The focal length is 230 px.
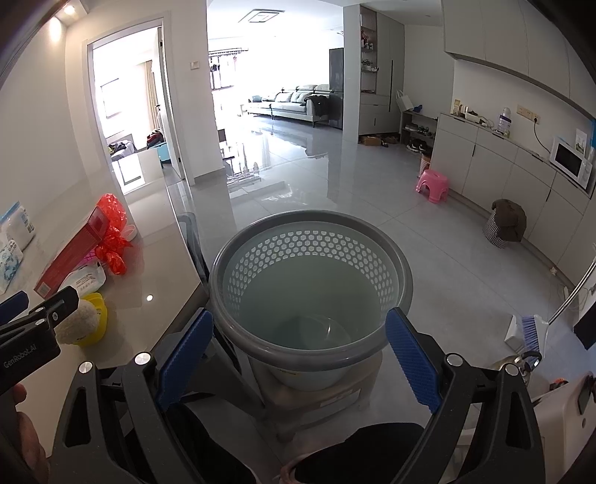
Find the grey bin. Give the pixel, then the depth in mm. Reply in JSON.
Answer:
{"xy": [311, 282], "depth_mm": 440}

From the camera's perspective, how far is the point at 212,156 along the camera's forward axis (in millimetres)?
2230

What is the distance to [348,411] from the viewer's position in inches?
26.61

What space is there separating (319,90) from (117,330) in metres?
5.191

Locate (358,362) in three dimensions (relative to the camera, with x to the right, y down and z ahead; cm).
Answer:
(5.9, 10.9, 20.7)

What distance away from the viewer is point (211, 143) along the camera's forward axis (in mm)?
2119

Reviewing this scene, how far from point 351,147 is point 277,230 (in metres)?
3.169

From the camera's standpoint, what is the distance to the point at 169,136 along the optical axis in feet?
6.943

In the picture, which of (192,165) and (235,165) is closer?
(192,165)

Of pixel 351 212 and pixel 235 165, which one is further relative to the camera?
pixel 235 165

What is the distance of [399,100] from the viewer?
116.47 inches

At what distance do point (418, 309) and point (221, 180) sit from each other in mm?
2197

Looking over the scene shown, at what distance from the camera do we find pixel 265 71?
4.729 m

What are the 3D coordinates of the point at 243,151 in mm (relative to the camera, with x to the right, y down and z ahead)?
(-816, -1490, 3025)

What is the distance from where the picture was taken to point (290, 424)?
1.568ft

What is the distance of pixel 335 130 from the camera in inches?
153.09

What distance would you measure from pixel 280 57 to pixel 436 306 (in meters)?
6.190

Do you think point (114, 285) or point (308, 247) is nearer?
point (114, 285)

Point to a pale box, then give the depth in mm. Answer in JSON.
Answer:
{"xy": [324, 401], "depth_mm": 369}
